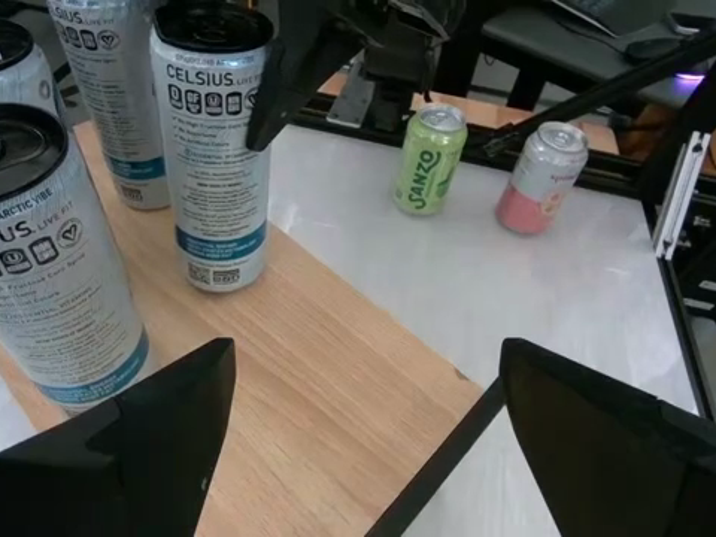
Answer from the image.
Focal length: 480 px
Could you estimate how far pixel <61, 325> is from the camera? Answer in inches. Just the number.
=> 6.9
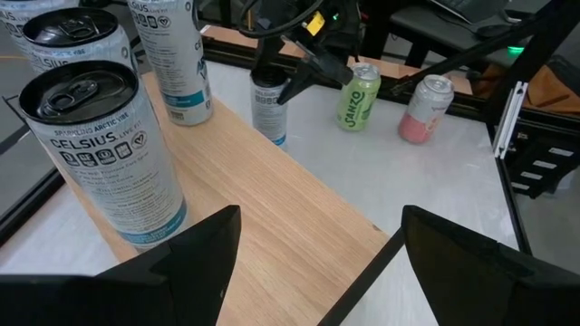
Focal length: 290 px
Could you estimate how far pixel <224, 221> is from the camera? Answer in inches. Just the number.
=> 3.5
